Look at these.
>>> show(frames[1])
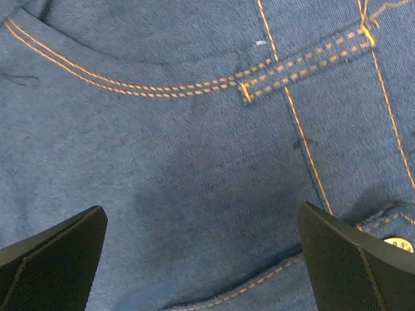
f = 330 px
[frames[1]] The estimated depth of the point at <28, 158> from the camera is 19.9 centimetres.
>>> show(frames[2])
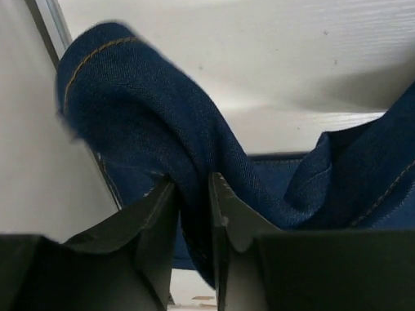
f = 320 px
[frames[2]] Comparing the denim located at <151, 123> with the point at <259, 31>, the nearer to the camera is the denim located at <151, 123>.
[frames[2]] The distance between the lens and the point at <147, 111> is 13.4 centimetres.
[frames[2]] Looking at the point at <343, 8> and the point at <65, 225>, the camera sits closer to the point at <343, 8>.
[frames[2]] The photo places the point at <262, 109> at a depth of 27.4 centimetres.
